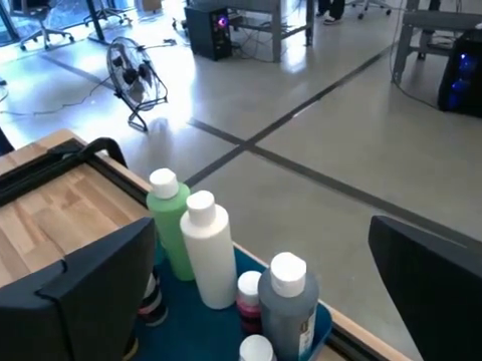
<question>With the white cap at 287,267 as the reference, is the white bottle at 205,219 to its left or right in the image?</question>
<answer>Left</answer>
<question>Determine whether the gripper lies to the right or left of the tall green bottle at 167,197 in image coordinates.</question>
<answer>Right</answer>
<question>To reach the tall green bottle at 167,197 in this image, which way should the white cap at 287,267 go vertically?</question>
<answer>Up</answer>
